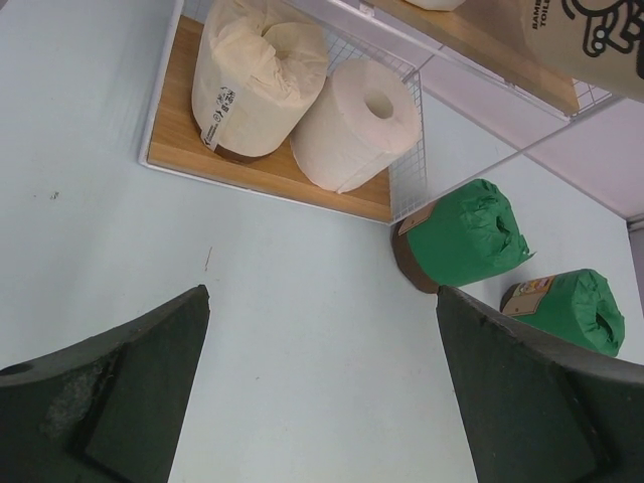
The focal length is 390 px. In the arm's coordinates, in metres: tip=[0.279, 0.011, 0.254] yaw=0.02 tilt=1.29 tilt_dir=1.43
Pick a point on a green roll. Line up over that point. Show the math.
Green roll: pixel (470, 242)
Where the gripper would land: (193, 351)
Offset right in the picture ~ 0.253 m
Offset up in the picture ~ 0.115 m
Picture right, in the arm's axes = (cos(yaw), sin(yaw)) = (cos(0.02), sin(0.02)) = (1.000, 0.020)
Picture up, in the arm's axes = (-sin(yaw), cos(yaw)) = (-0.020, 1.000)
Move = offset right * picture right + offset up * picture up = 0.253 * (1.000, 0.020) + 0.115 * (-0.020, 1.000) = (0.251, 0.120) m
Target = tip + move = (0.279, 0.011) + (0.251, 0.120) = (0.530, 0.131) m
Distance to move = sqrt(0.251**2 + 0.120**2) = 0.278 m
Already lined up (within 0.02 m)? 0.278 >= 0.02, so no
